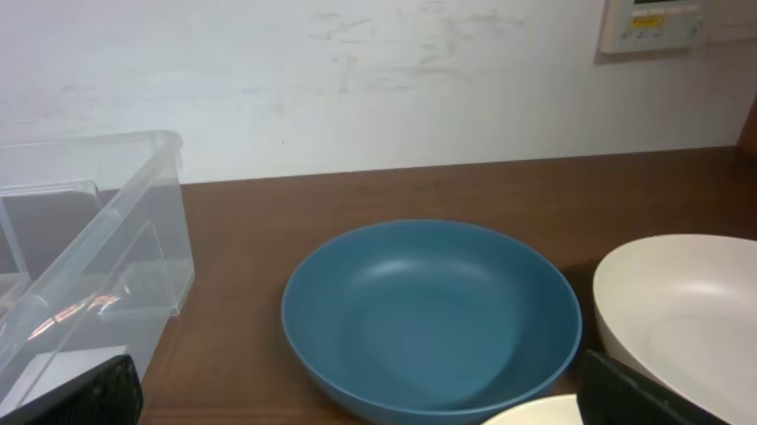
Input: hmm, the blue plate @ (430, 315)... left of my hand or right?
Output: For the blue plate @ (430, 315), it's right.
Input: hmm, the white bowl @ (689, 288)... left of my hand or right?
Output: For the white bowl @ (689, 288), it's right.
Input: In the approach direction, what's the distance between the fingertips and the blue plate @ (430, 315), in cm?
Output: About 21 cm.
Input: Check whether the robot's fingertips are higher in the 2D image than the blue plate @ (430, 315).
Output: No.
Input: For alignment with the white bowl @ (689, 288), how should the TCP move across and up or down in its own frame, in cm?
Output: To center the white bowl @ (689, 288) on the tool axis, the gripper moves 27 cm to the right and 12 cm down.
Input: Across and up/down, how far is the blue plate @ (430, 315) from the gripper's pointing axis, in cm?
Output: Move 6 cm to the right and 14 cm down.
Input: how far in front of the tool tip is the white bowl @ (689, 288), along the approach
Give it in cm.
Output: 22 cm along the approach axis.
